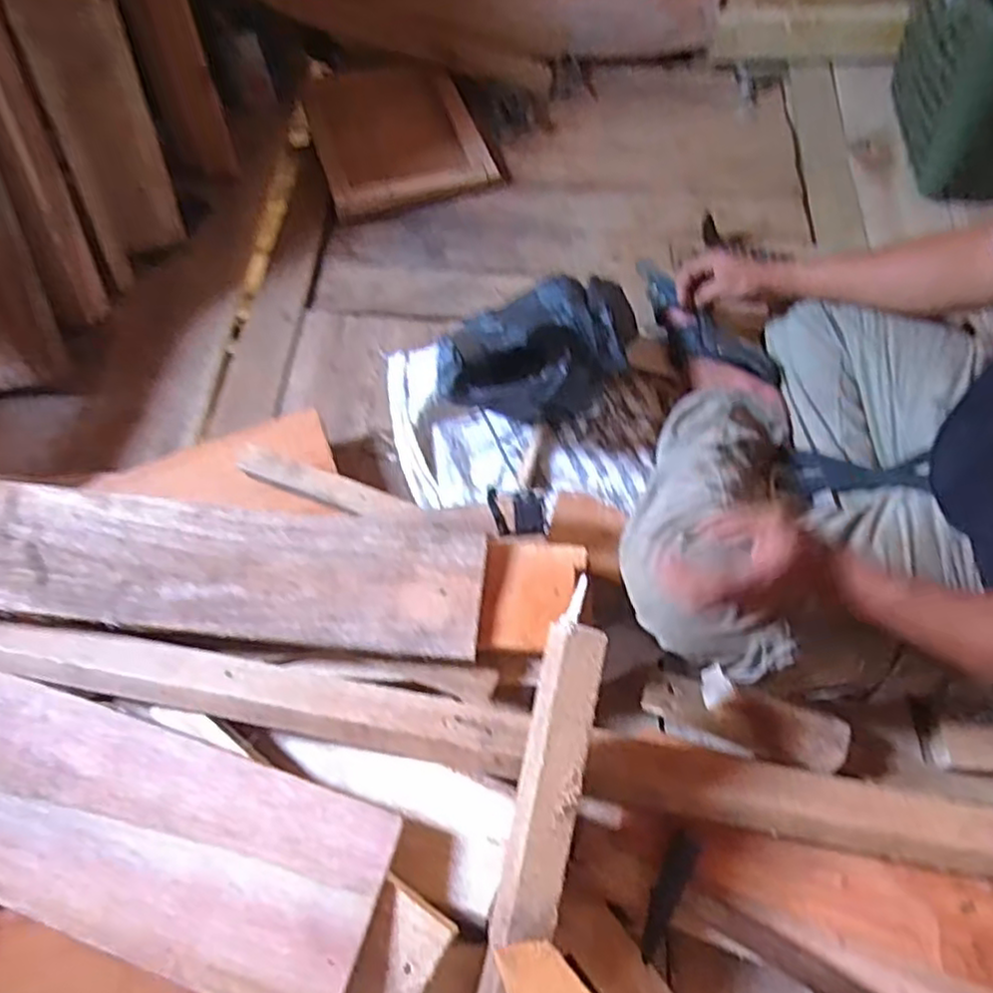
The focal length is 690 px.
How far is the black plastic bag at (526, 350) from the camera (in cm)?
91.1
